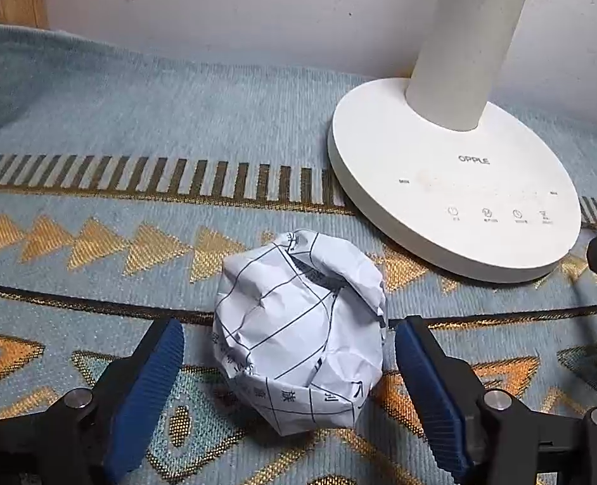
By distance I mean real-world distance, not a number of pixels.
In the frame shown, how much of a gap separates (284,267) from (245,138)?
0.113 metres

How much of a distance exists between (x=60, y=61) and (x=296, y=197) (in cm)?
16.8

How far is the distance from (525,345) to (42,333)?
0.633 ft

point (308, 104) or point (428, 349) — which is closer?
point (428, 349)

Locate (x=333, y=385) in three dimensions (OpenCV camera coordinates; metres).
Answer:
(0.009, 0.036, 0.093)

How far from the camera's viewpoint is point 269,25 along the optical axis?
224mm

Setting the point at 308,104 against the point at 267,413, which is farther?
the point at 308,104

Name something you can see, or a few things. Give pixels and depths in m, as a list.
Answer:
- gridded paper ball [300,336]: 0.098 m

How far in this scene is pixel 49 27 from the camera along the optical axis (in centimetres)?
20.2

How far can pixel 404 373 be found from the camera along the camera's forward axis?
4.26 inches

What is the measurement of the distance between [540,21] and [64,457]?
0.339 meters

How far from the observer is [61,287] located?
132mm

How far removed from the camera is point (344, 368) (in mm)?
97

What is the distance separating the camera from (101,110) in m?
0.202

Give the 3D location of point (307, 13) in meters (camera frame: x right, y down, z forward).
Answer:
(0.007, -0.147, 0.220)

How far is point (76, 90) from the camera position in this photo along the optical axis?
20.2cm

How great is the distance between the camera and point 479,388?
7.9cm

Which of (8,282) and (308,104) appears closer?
(8,282)
